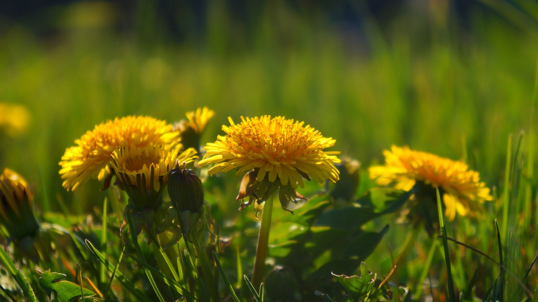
depth of the flower stem at [262, 243]
Options: 19.9 centimeters | 69.3 centimeters | 10.7 centimeters | 37.1 centimeters
=> 19.9 centimeters
depth of the grass blade at [445, 248]
Options: 11.4 centimeters | 18.3 centimeters | 7.1 centimeters | 29.3 centimeters
=> 18.3 centimeters
depth of the closed flower bud at [185, 189]
Options: 10.9 centimeters | 29.9 centimeters | 18.0 centimeters
=> 18.0 centimeters
